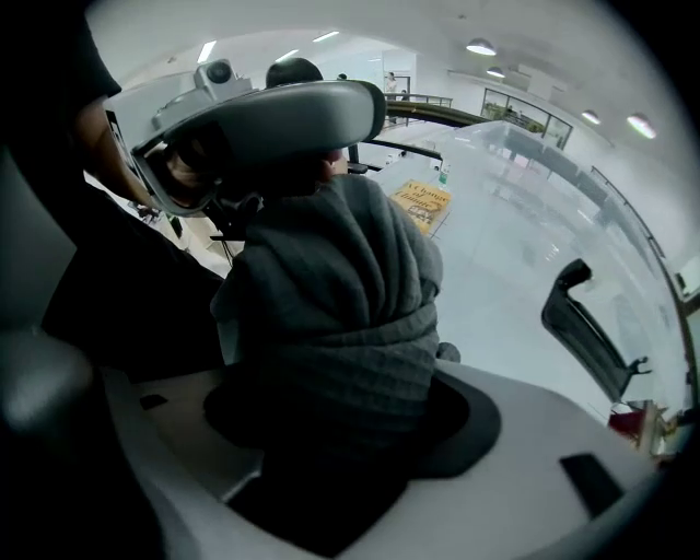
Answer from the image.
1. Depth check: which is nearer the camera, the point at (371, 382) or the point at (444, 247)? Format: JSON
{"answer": "point at (371, 382)"}
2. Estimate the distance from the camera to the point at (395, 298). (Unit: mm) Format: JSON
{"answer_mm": 78}
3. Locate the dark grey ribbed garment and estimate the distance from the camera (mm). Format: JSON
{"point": [335, 318], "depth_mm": 75}
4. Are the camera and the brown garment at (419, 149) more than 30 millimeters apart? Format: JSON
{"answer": null}
